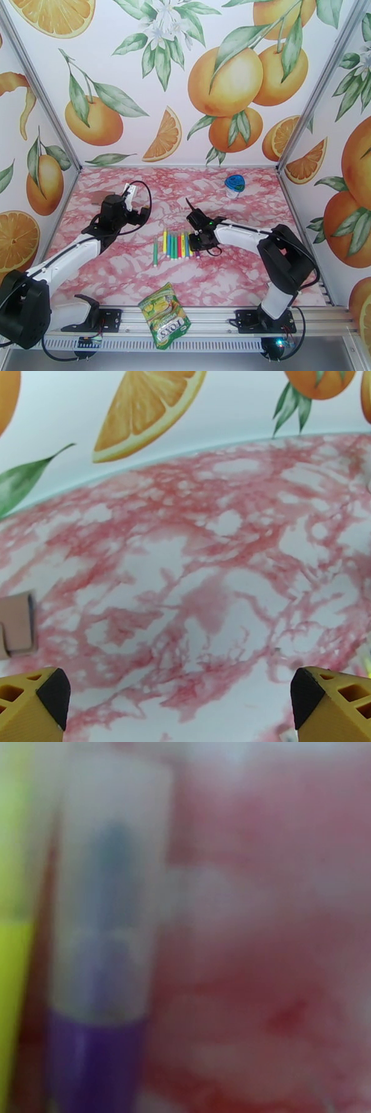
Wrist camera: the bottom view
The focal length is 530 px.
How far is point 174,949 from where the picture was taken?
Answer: Its depth is about 3.2 in.
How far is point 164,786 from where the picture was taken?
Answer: Its depth is about 2.9 in.
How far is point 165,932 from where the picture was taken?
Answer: Its depth is about 3.2 in.
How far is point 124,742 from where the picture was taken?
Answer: Its depth is about 3.0 in.
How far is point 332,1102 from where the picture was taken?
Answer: Its depth is about 3.4 in.
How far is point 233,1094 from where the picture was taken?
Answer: Its depth is about 3.4 in.
